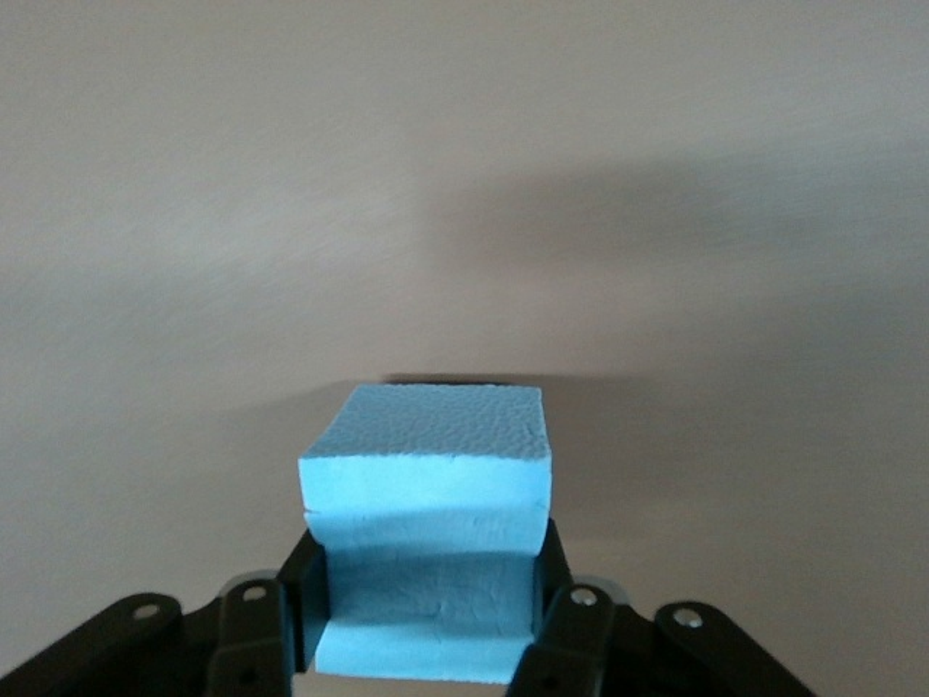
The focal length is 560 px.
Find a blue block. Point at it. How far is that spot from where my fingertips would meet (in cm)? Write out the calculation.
Where the fingertips would meet: at (433, 567), depth ≈ 16.4 cm
Blue block: at (427, 478), depth ≈ 12.6 cm
Forward = object depth - fingertip depth = 12.6 - 16.4 = -3.8 cm
Right of the fingertips ≈ 0.1 cm
Down from the fingertips ≈ -3.5 cm
Total distance = √(forward² + right² + down²) = √((-3.8)² + 0.1² + (-3.5)²) = 5.2 cm
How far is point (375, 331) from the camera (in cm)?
19.2
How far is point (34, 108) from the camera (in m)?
0.18
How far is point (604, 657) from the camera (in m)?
0.09
